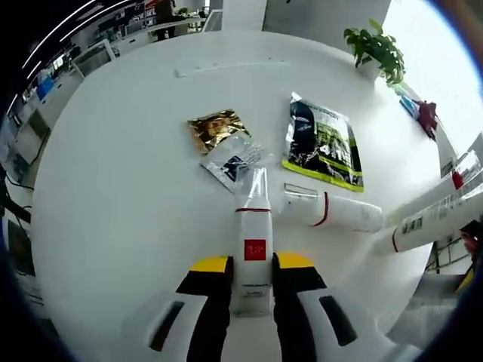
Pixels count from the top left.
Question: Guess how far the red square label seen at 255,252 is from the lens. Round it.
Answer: ~4 in

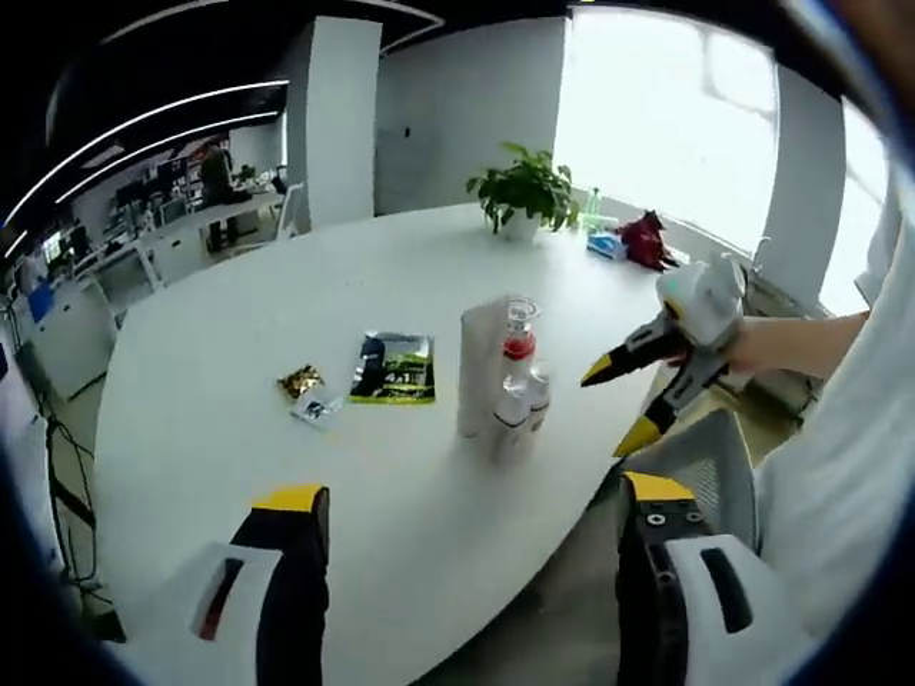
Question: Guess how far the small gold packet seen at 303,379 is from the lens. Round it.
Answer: ~16 in

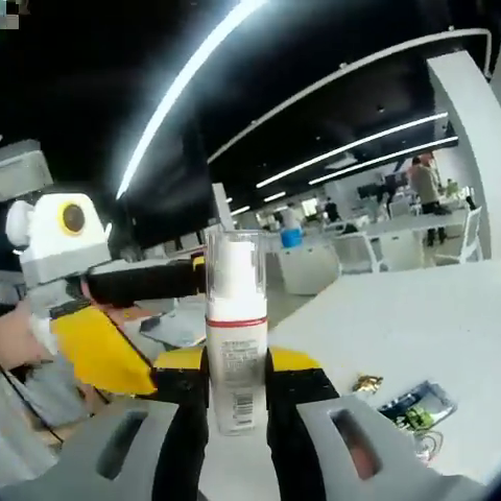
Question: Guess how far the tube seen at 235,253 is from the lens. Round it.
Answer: ~4 in

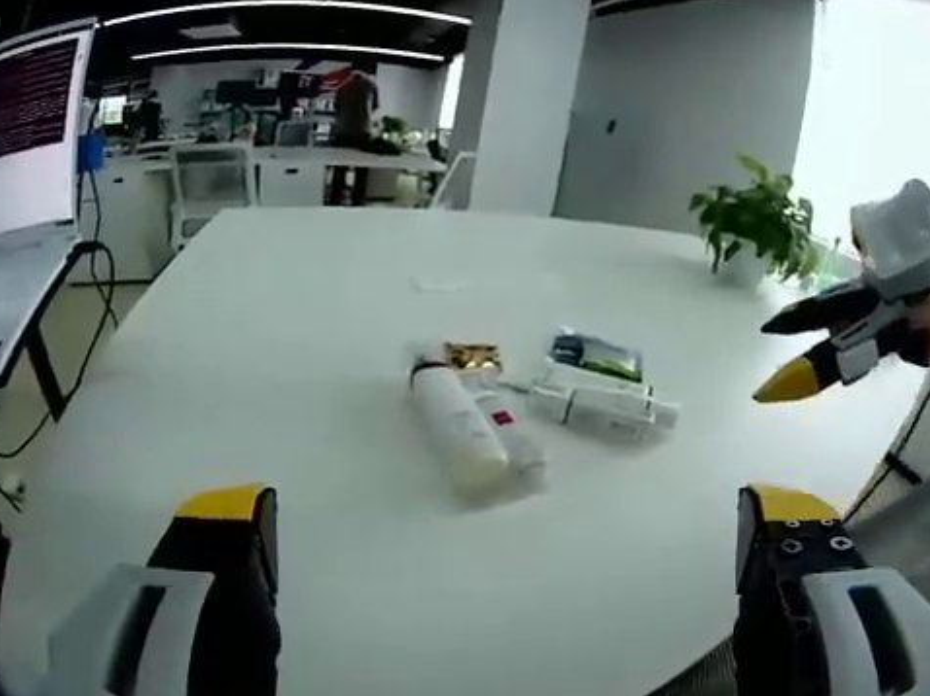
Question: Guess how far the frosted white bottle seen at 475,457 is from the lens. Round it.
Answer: ~11 in

